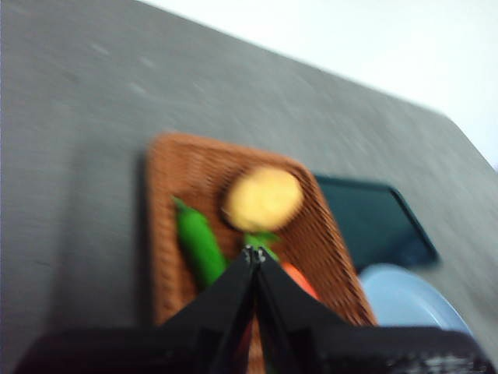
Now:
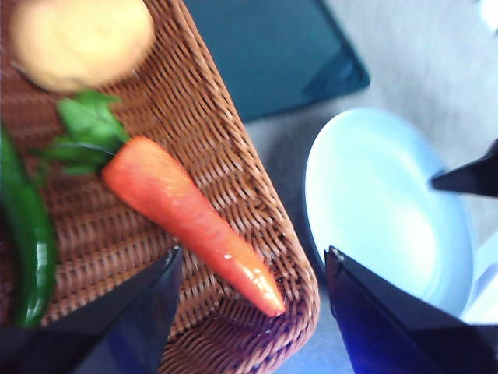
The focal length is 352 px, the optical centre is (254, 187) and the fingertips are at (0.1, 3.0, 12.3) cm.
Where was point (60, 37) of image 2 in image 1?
[256, 197]
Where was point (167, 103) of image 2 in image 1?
[300, 250]
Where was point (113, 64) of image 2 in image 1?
[278, 219]
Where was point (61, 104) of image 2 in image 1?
[243, 236]
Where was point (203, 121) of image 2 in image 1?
[326, 266]
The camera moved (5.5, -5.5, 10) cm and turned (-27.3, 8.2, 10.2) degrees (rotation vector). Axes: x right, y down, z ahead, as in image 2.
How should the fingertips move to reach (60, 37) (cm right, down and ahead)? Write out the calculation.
Same point in image 1: (256, 197)
Lens distortion: small
Corrected for the turn = (256, 197) rotated by (27.3, -8.2, -10.2) degrees = (188, 22)
Shift in x = 188 - 60 = 128 px
Pixels from centre = 188 - 254 = -66 px
Depth = (focal length × move right - pixels from centre × move ahead) / shift = (352 × 5.5 - (-66) × 10) / 128 = (1936 - (-660)) / 128 = 2596 / 128 = 20.3 cm
Right of the camera = (x - centre x) × depth / focal length = (60 - 254) × 20.3 / 352 = -11.2 cm
Down from the camera = (y - centre y) × depth / focal length = (37 - 187) × 20.3 / 352 = -8.7 cm
From the fingertips = (right, down, depth) - fingertips = (-11.2, -8.7, 20.3) - (0.1, 3.0, 12.3) = (-11.3, -11.7, 8.0) cm
Would the fingertips close on that exact spot? no
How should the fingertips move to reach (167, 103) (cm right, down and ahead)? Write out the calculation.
Same point in image 1: (300, 250)
Lens distortion: small
Corrected for the turn = (300, 250) rotated by (27.3, -8.2, -10.2) degrees = (245, 74)
Shift in x = 245 - 167 = 78 px
Pixels from centre = 245 - 254 = -9 px
Depth = (focal length × move right - pixels from centre × move ahead) / shift = (352 × 5.5 - (-9) × 10) / 78 = (1936 - (-90)) / 78 = 2026 / 78 = 26.0 cm
Right of the camera = (x - centre x) × depth / focal length = (167 - 254) × 26.0 / 352 = -6.4 cm
Down from the camera = (y - centre y) × depth / focal length = (103 - 187) × 26.0 / 352 = -6.2 cm
From the fingertips = (right, down, depth) - fingertips = (-6.4, -6.2, 26.0) - (0.1, 3.0, 12.3) = (-6.5, -9.2, 13.7) cm
Would the fingertips close on that exact spot? no
